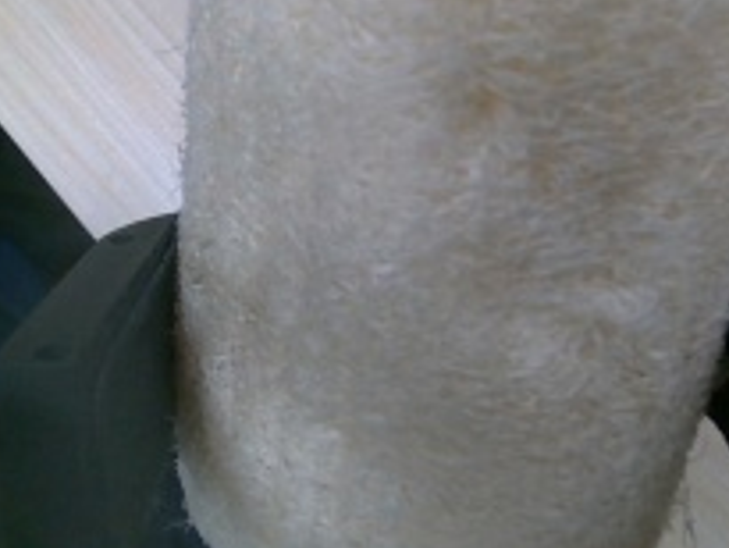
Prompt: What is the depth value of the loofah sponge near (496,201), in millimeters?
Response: Relative to the camera, the loofah sponge near (496,201) sits at a depth of 61 millimeters.

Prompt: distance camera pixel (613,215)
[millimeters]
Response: In camera coordinates, pixel (613,215) has a depth of 63 millimeters.

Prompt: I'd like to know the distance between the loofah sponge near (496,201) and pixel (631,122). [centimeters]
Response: The segment joining the loofah sponge near (496,201) and pixel (631,122) has a length of 1.2 centimeters.

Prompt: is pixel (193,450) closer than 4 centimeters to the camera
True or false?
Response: False.

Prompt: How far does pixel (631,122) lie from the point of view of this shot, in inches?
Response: From the viewpoint of this photo, pixel (631,122) is 2.3 inches away.

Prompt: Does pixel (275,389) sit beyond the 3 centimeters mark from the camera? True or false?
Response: True.

